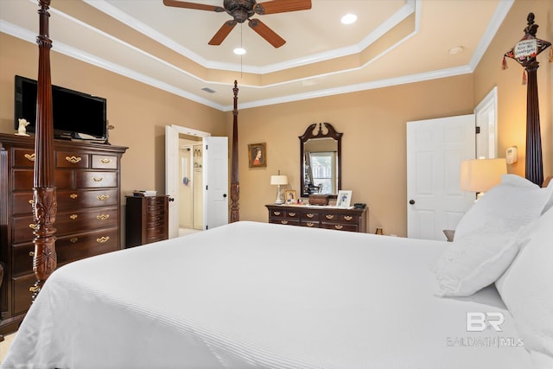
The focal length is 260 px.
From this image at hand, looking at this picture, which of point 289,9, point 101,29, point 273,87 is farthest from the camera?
point 273,87

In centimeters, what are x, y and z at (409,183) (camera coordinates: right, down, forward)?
(192, -1, 377)

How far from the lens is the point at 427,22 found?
2529 mm

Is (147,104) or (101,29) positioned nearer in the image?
(101,29)

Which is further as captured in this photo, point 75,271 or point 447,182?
point 447,182

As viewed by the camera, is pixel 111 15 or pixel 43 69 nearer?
pixel 43 69

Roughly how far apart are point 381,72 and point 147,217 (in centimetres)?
378

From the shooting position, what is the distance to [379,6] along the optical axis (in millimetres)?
2693

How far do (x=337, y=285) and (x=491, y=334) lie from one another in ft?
1.51

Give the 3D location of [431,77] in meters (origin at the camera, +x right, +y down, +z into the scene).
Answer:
(2.21, -1.53, 3.72)

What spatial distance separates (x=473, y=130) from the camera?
335cm

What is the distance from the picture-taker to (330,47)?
3.60 meters

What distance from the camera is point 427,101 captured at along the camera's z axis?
378 centimetres

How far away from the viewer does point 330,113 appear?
445 cm

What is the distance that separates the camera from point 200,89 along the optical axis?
443 cm

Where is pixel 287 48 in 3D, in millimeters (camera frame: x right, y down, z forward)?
(150, -1878, 3613)

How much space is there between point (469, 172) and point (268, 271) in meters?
2.08

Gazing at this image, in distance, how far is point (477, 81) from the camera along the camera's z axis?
10.8 ft

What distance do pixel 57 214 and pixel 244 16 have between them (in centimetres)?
253

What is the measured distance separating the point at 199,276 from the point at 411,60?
3.57 metres

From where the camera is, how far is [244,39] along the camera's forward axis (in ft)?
11.0

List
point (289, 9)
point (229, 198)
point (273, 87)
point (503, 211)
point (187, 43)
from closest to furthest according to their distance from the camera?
point (503, 211), point (289, 9), point (187, 43), point (273, 87), point (229, 198)

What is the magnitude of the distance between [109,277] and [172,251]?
1.42ft
